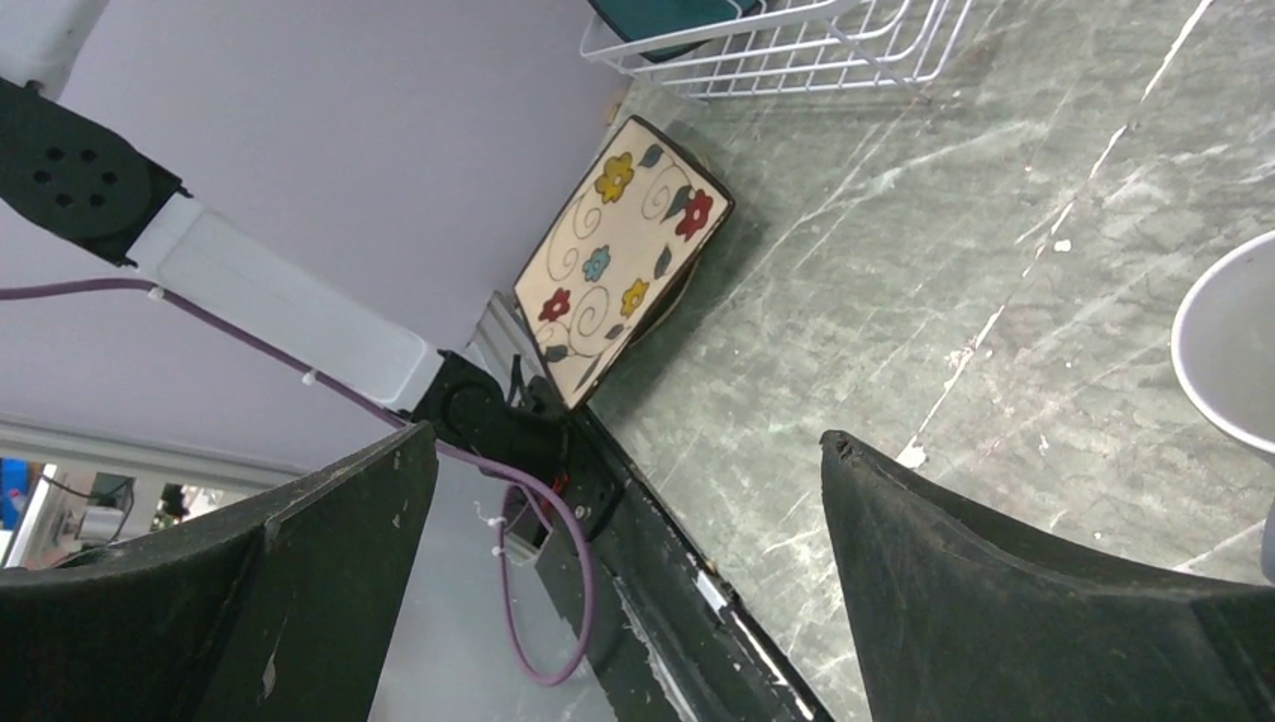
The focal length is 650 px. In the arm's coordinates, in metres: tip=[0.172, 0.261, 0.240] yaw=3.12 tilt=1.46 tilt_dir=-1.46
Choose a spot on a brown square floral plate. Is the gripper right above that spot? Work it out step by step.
Brown square floral plate: pixel (648, 206)
Where the gripper would land: (1037, 576)
Gap right in the picture ~ -0.203 m
Gap up in the picture ~ 0.327 m
Picture right, in the arm's axes = (cos(yaw), sin(yaw)) = (cos(3.12), sin(3.12)) = (-1.000, 0.022)
Picture up, in the arm's axes = (-sin(yaw), cos(yaw)) = (-0.022, -1.000)
Move = gap right * picture right + gap up * picture up = -0.203 * (-1.000, 0.022) + 0.327 * (-0.022, -1.000) = (0.196, -0.331) m
Goal = tip + move = (0.172, 0.261) + (0.196, -0.331) = (0.368, -0.070) m
Length of the move = sqrt(0.196**2 + (-0.331)**2) = 0.385 m
Lined up (within 0.02 m)? 0.385 >= 0.02, so no
